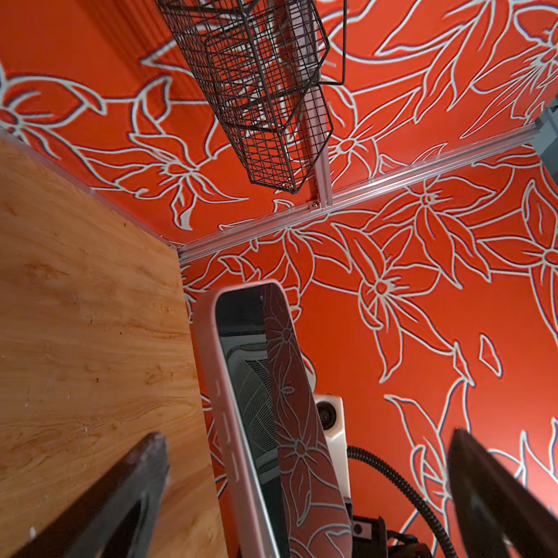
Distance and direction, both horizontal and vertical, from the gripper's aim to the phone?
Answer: 0.3 cm to the left / 6.7 cm down
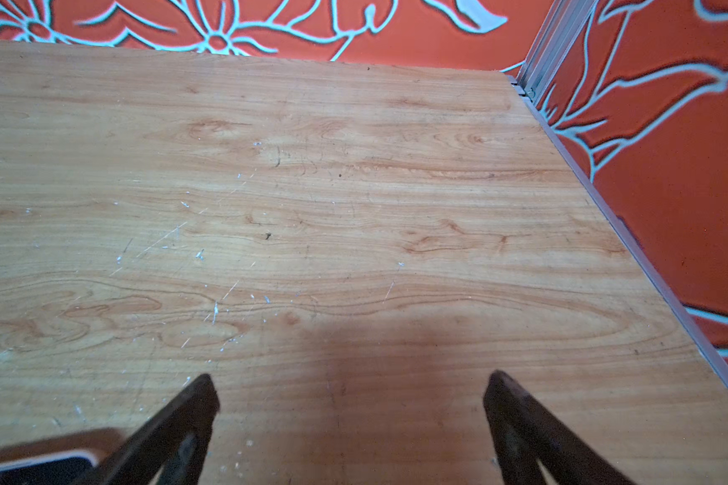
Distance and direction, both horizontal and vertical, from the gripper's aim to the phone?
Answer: 13.0 cm to the left / 5.8 cm down
